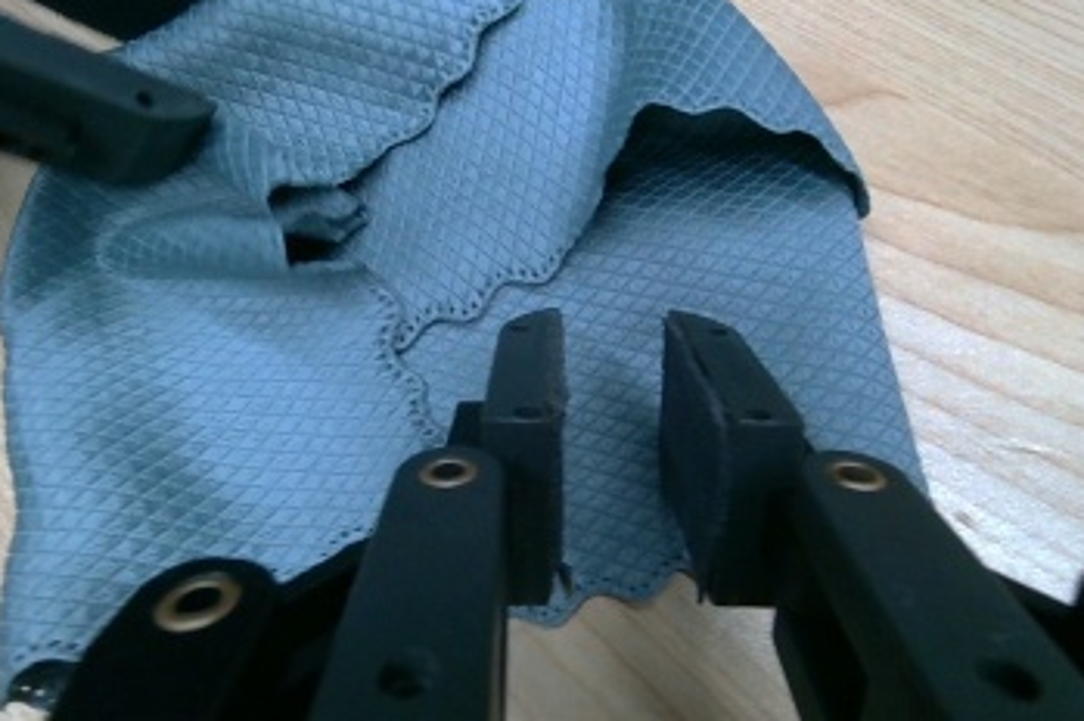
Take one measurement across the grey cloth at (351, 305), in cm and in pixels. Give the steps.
Actual span ≈ 13.1 cm
Edge pixels: (6, 348), (860, 242)
Span in pixels = sqrt((860 - 6)^2 + (348 - 242)^2) = 861 px
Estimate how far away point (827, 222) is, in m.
0.107
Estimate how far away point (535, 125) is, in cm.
11.6
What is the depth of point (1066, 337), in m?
0.115
